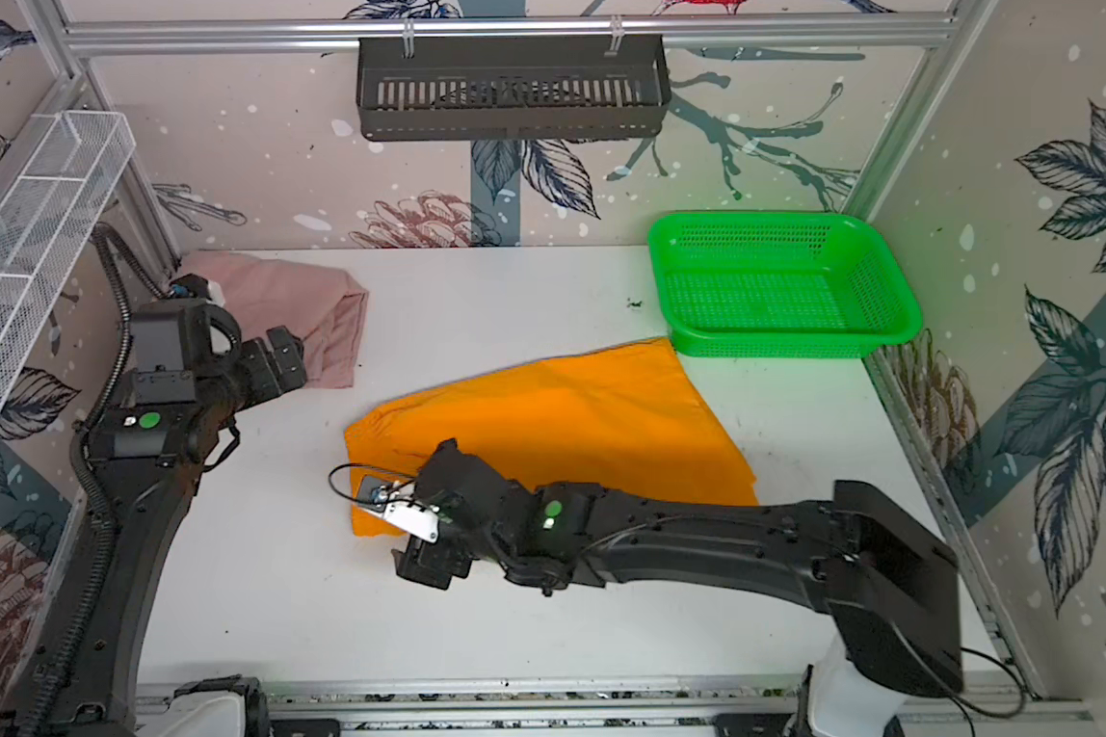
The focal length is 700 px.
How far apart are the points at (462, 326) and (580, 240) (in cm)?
28.1
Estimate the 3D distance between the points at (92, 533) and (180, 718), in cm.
20.2
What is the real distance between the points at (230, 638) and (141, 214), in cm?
68.6
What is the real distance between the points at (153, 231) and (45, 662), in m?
0.895
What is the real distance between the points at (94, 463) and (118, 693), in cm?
15.8
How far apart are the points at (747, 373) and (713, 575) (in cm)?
62.6
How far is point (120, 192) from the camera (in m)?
1.118
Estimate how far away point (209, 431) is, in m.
0.577
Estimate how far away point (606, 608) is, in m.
0.849
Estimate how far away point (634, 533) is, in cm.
53.6
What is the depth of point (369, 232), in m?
1.237
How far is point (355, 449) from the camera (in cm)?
95.6
